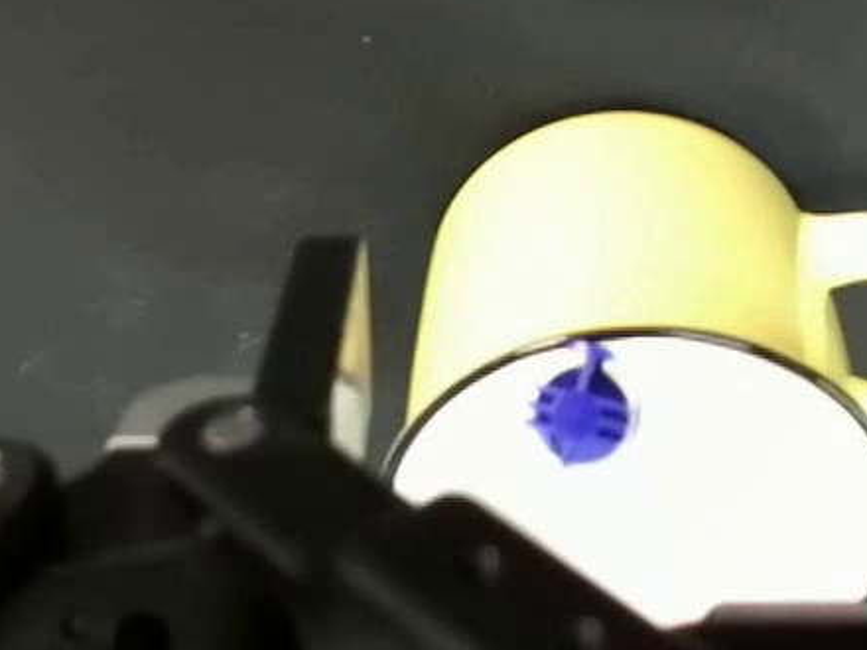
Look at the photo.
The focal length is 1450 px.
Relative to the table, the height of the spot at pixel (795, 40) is 0.0 centimetres.
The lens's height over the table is 27.8 centimetres.
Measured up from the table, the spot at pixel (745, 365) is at 8.5 centimetres.
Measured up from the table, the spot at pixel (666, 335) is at 8.3 centimetres.
